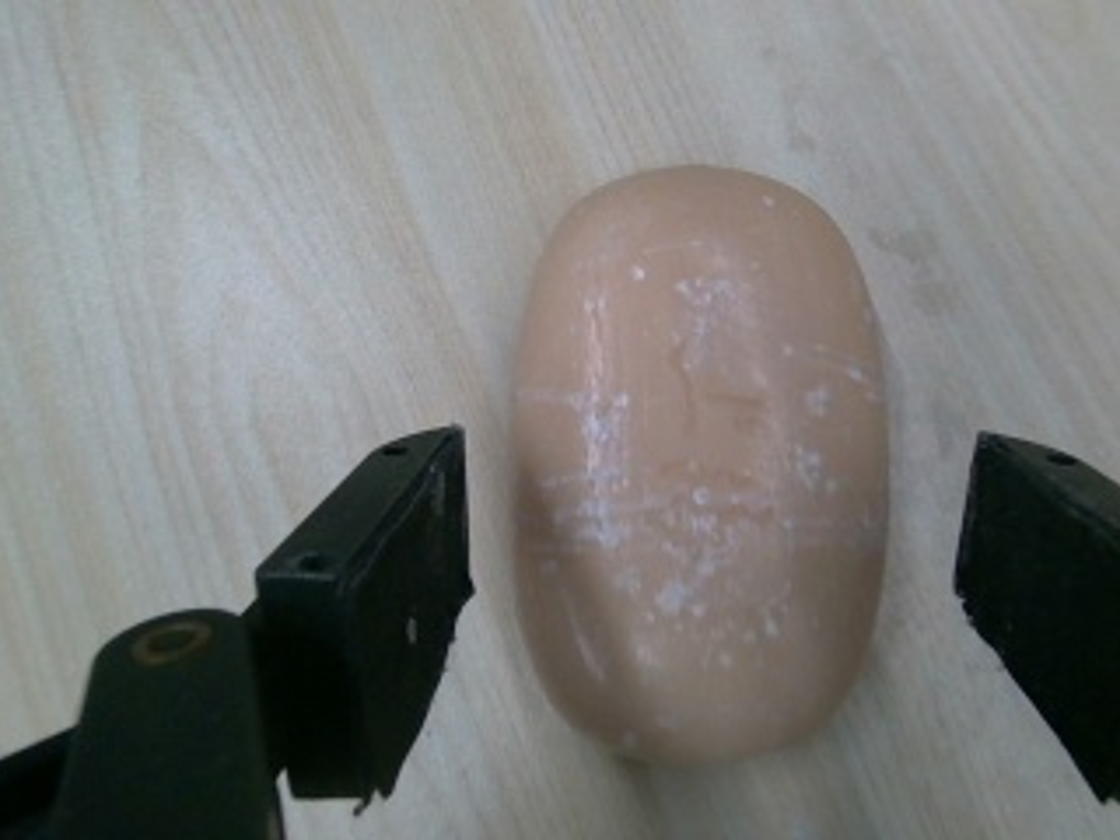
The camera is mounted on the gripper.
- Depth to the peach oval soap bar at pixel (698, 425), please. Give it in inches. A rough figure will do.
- Roughly 4 inches.
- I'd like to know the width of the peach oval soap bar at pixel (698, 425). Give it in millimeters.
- Roughly 54 millimeters.
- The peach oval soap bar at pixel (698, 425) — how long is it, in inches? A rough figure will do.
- Roughly 4 inches.
